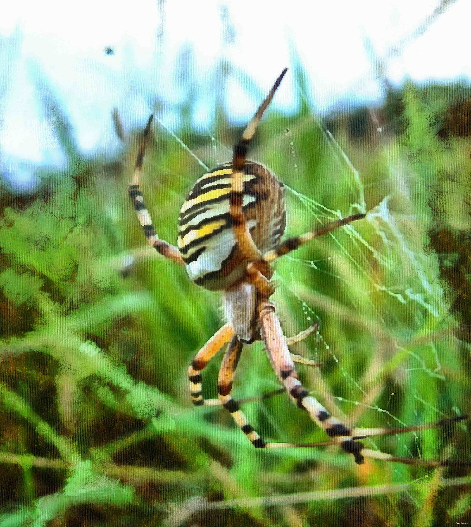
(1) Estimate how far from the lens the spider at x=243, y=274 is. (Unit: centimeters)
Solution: 5.7 centimeters.
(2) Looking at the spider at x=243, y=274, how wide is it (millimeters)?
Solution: 21 millimeters.
